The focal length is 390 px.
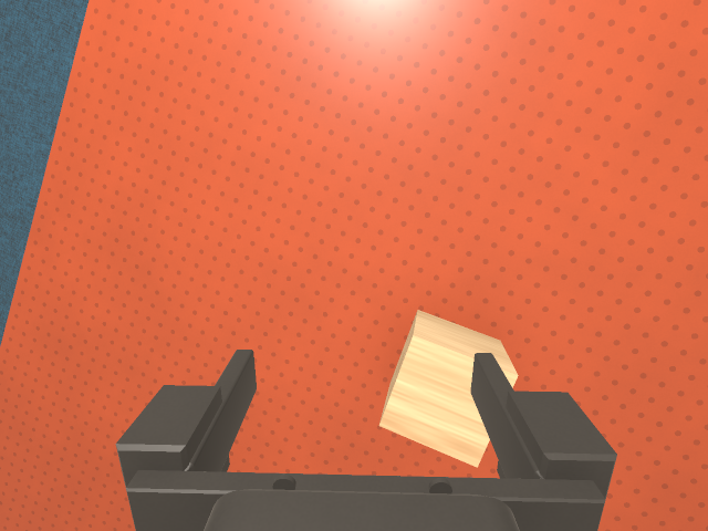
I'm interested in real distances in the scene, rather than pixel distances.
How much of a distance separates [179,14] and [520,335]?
0.944ft

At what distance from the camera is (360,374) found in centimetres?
25.4

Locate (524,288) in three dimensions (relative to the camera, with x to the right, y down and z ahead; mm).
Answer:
(99, 13, 227)

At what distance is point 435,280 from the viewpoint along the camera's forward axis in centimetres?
23.7

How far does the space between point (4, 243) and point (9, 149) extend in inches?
13.47

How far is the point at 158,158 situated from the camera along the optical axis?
26.3 centimetres

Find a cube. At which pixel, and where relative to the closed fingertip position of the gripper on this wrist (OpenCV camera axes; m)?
(441, 387), offset (0.039, 0.021, 0.045)

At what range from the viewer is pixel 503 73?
8.43 inches

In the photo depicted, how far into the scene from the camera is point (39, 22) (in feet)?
4.267

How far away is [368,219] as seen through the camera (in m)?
0.240

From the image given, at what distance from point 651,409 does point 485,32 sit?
0.230m

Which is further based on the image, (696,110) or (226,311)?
(226,311)

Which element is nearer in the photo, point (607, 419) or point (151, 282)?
point (607, 419)

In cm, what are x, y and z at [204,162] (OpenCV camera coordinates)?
(-9.8, -6.8, 25.7)

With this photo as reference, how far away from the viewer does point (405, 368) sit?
19.4 centimetres

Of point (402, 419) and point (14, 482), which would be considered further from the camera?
point (14, 482)

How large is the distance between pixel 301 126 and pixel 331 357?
147mm

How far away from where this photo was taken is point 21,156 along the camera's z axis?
1.385 metres
